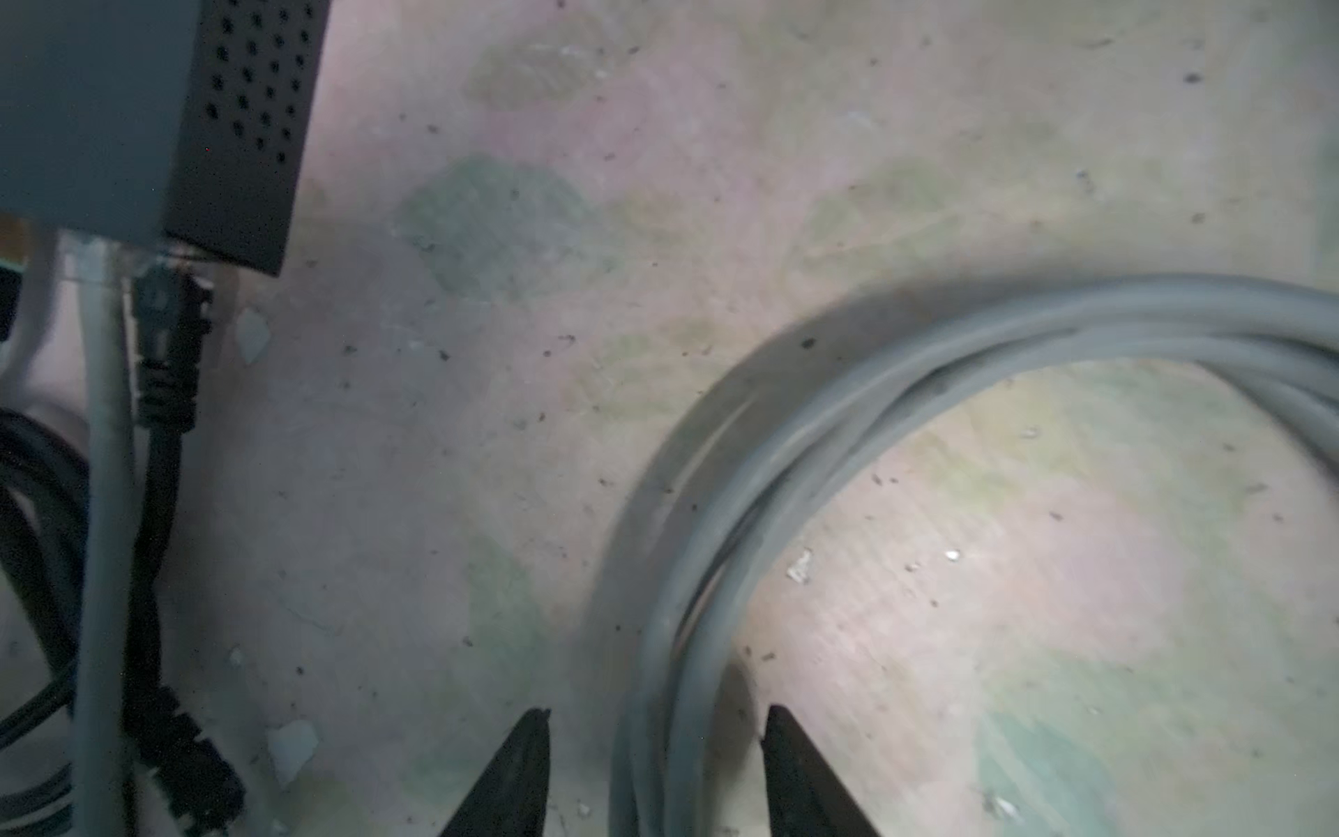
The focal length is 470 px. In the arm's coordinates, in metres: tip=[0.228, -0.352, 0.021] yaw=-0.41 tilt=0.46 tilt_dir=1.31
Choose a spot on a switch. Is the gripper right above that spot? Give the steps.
Switch: pixel (238, 130)
Spot straight below the gripper: (651, 713)
Offset right in the image ≈ -0.081 m
Offset up in the image ≈ 0.112 m
Image right, in the arm's axes = (cos(yaw), sin(yaw)) = (cos(-0.41), sin(-0.41)) = (0.917, -0.399)
Image up, in the arm's axes = (-sin(yaw), cos(yaw)) = (0.399, 0.917)
Move = offset right × image right + offset up × image up = -0.081 × (0.917, -0.399) + 0.112 × (0.399, 0.917) = (-0.030, 0.135) m
New position = tip + move = (0.228, -0.352) + (-0.030, 0.135) = (0.198, -0.217) m
Distance to move = √((-0.030)² + 0.135²) = 0.138 m
Lined up (within 0.02 m)? 0.138 ≥ 0.02, so no
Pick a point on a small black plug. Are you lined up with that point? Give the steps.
Small black plug: pixel (170, 312)
Spot straight below the gripper: (651, 713)
Offset right in the image ≈ -0.094 m
Offset up in the image ≈ 0.078 m
Image right, in the arm's axes = (cos(yaw), sin(yaw)) = (cos(-0.41), sin(-0.41)) = (0.917, -0.399)
Image up, in the arm's axes = (-sin(yaw), cos(yaw)) = (0.399, 0.917)
Move = offset right × image right + offset up × image up = -0.094 × (0.917, -0.399) + 0.078 × (0.399, 0.917) = (-0.055, 0.109) m
New position = tip + move = (0.228, -0.352) + (-0.055, 0.109) = (0.173, -0.243) m
Distance to move = √((-0.055)² + 0.109²) = 0.122 m
Lined up (within 0.02 m)? 0.122 ≥ 0.02, so no
